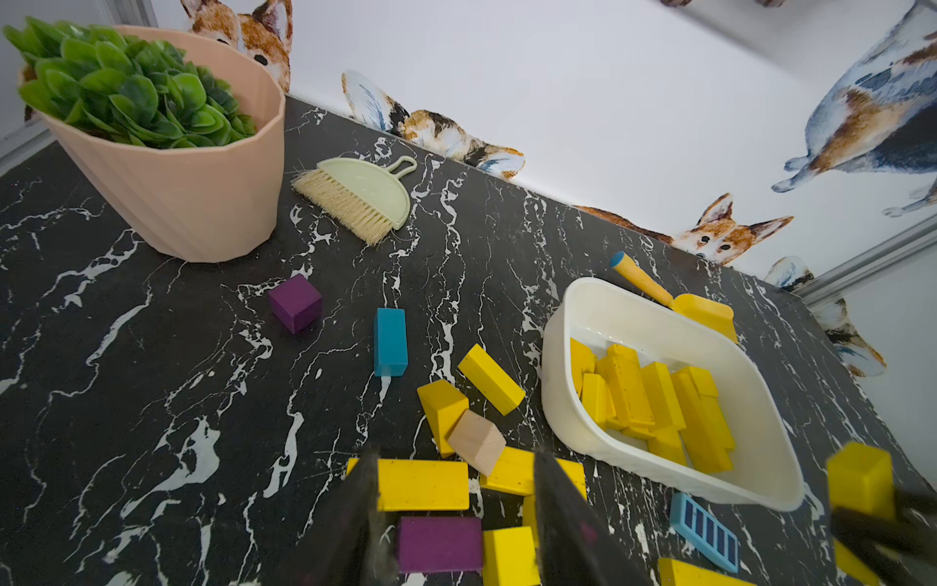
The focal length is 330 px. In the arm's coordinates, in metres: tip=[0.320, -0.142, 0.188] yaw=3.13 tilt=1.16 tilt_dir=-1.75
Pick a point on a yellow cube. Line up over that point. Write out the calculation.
Yellow cube: at (444, 404)
Where the gripper would land: (366, 522)
Gap right in the image ≈ 0.045 m
Gap up in the image ≈ 0.074 m
Image right, in the arm's axes = (cos(yaw), sin(yaw)) = (cos(3.13), sin(3.13)) = (-1.000, 0.012)
Image up, in the arm's axes = (-sin(yaw), cos(yaw)) = (-0.012, -1.000)
Move = gap right · image right + gap up · image up = 0.045 · (-1.000, 0.012) + 0.074 · (-0.012, -1.000) = (-0.046, -0.073) m
New position = tip + move = (0.320, -0.142) + (-0.046, -0.073) = (0.274, -0.215) m
Distance to move = √((-0.046)² + (-0.073)²) = 0.086 m
Lined up already (within 0.02 m)? 0.086 ≥ 0.02, so no
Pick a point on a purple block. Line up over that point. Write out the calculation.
Purple block: at (440, 542)
Where the gripper would land: (366, 522)
Gap right in the image ≈ 0.049 m
Gap up in the image ≈ -0.010 m
Image right, in the arm's axes = (cos(yaw), sin(yaw)) = (cos(3.13), sin(3.13)) = (-1.000, 0.012)
Image up, in the arm's axes = (-sin(yaw), cos(yaw)) = (-0.012, -1.000)
Move = gap right · image right + gap up · image up = 0.049 · (-1.000, 0.012) + (-0.010) · (-0.012, -1.000) = (-0.049, 0.011) m
New position = tip + move = (0.320, -0.142) + (-0.049, 0.011) = (0.271, -0.131) m
Distance to move = √((-0.049)² + 0.011²) = 0.050 m
Lined up already (within 0.02 m)? 0.050 ≥ 0.02, so no
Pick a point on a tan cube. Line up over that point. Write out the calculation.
Tan cube: at (476, 440)
Where the gripper would land: (366, 522)
Gap right in the image ≈ 0.067 m
Gap up in the image ≈ 0.047 m
Image right, in the arm's axes = (cos(yaw), sin(yaw)) = (cos(3.13), sin(3.13)) = (-1.000, 0.012)
Image up, in the arm's axes = (-sin(yaw), cos(yaw)) = (-0.012, -1.000)
Move = gap right · image right + gap up · image up = 0.067 · (-1.000, 0.012) + 0.047 · (-0.012, -1.000) = (-0.068, -0.046) m
New position = tip + move = (0.320, -0.142) + (-0.068, -0.046) = (0.252, -0.188) m
Distance to move = √((-0.068)² + (-0.046)²) = 0.082 m
Lined up already (within 0.02 m)? 0.082 ≥ 0.02, so no
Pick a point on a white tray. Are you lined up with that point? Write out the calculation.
White tray: at (600, 316)
Where the gripper would land: (366, 522)
Gap right in the image ≈ 0.224 m
Gap up in the image ≈ 0.185 m
Image right, in the arm's axes = (cos(yaw), sin(yaw)) = (cos(3.13), sin(3.13)) = (-1.000, 0.012)
Image up, in the arm's axes = (-sin(yaw), cos(yaw)) = (-0.012, -1.000)
Move = gap right · image right + gap up · image up = 0.224 · (-1.000, 0.012) + 0.185 · (-0.012, -1.000) = (-0.226, -0.182) m
New position = tip + move = (0.320, -0.142) + (-0.226, -0.182) = (0.094, -0.324) m
Distance to move = √((-0.226)² + (-0.182)²) = 0.290 m
Lined up (within 0.02 m)? 0.290 ≥ 0.02, so no
